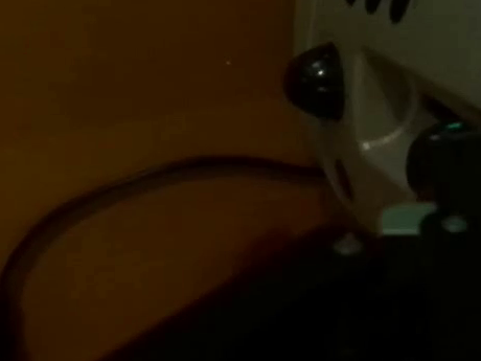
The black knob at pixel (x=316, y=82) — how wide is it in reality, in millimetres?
20 millimetres.
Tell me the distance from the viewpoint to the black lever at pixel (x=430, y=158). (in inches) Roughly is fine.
6 inches.
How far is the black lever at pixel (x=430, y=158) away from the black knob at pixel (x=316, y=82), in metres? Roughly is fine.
0.09 metres.
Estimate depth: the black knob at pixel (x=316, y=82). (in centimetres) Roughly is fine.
24 centimetres.
